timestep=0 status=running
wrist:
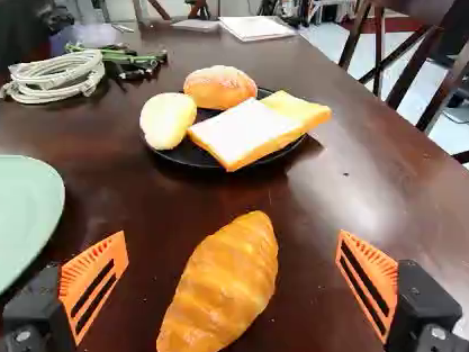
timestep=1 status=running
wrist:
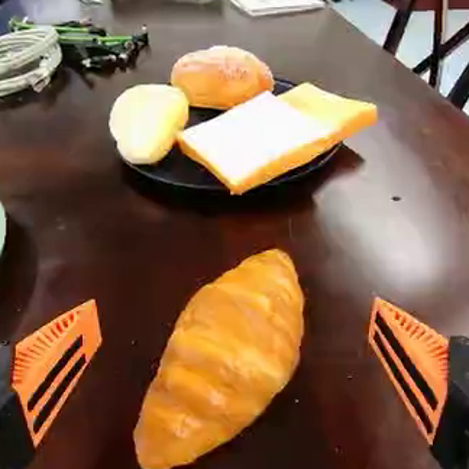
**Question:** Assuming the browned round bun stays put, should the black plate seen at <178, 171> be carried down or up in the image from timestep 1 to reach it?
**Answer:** Up

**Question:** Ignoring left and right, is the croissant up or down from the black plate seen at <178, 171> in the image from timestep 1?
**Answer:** Down

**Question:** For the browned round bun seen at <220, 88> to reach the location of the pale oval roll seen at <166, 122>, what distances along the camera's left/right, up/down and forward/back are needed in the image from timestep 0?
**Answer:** Left by 6.8 cm / down by 6.2 cm / back by 5.4 cm

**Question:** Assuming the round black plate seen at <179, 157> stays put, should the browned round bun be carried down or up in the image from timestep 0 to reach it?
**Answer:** Down

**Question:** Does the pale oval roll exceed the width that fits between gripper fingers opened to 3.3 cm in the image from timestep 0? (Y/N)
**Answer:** Y

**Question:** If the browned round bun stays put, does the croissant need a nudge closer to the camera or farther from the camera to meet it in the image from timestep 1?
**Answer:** Farther

